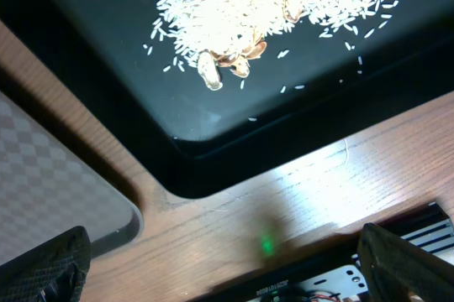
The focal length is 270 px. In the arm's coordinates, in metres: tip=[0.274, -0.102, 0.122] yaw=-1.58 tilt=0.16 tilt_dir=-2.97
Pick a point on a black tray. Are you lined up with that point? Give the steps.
Black tray: pixel (179, 122)
Going straight down, the gripper lands at: (214, 99)
Gap right in the picture: about -0.029 m
Gap up in the picture: about -0.021 m
Picture right, in the arm's axes = (cos(yaw), sin(yaw)) = (cos(-1.58), sin(-1.58)) = (-0.009, -1.000)
Picture up, in the arm's axes = (-sin(yaw), cos(yaw)) = (1.000, -0.009)
Move = gap right * picture right + gap up * picture up = -0.029 * (-0.009, -1.000) + (-0.021) * (1.000, -0.009) = (-0.021, 0.029) m
New position = tip + move = (0.274, -0.102) + (-0.021, 0.029) = (0.253, -0.073) m
Length of the move = sqrt((-0.021)^2 + 0.029^2) = 0.036 m
Lined up (within 0.02 m)? 0.036 >= 0.02, so no
